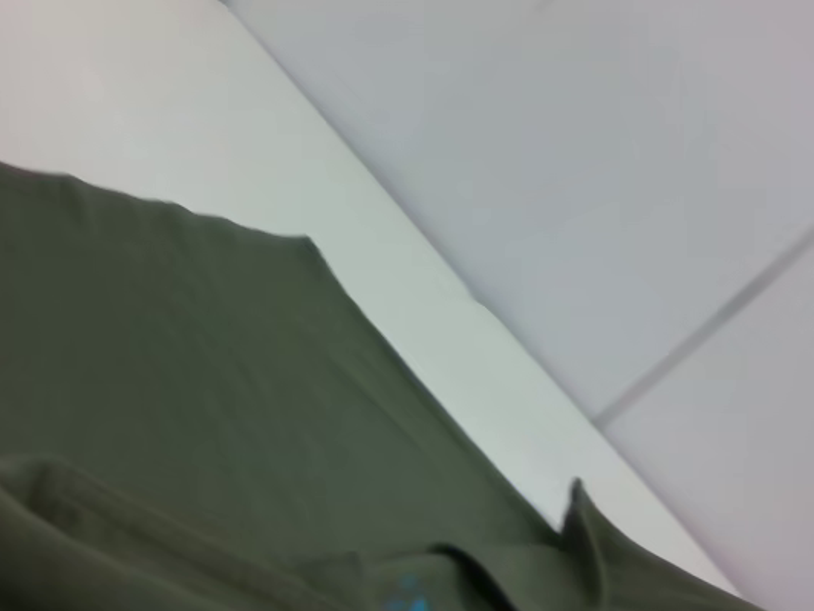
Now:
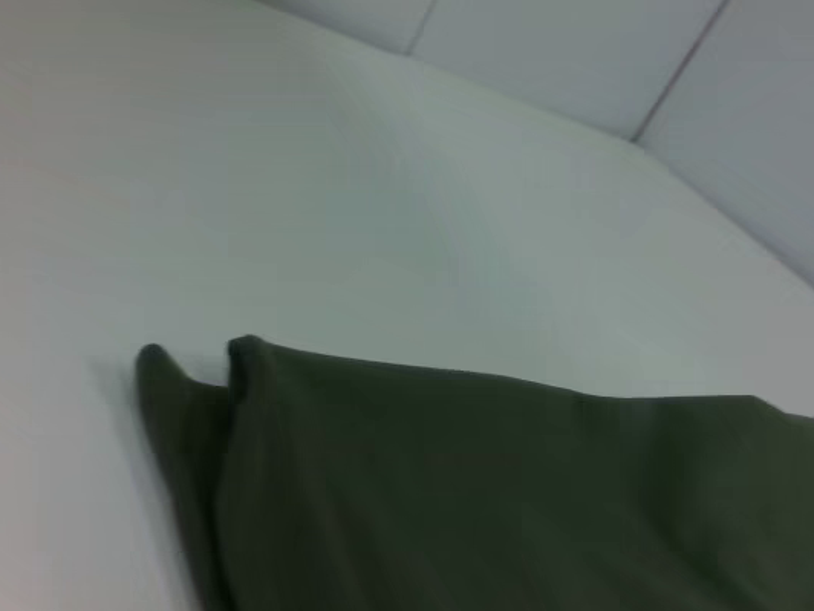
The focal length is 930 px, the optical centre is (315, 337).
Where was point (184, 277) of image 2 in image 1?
out of view
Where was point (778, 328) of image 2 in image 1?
[302, 176]
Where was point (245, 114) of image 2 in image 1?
out of view
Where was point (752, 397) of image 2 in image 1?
[256, 226]
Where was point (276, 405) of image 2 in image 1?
out of view
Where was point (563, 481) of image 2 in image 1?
[33, 273]
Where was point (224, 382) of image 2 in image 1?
out of view
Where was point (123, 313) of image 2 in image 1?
out of view
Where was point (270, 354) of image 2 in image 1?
out of view
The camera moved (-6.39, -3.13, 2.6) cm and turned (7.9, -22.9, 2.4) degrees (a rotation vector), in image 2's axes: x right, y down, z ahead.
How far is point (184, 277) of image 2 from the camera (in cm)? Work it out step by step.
In image 1: out of view, so can't triangulate
Depth by eye: about 42.5 cm
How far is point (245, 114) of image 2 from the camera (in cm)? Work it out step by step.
In image 1: out of view, so can't triangulate
Depth by eye: about 64.8 cm
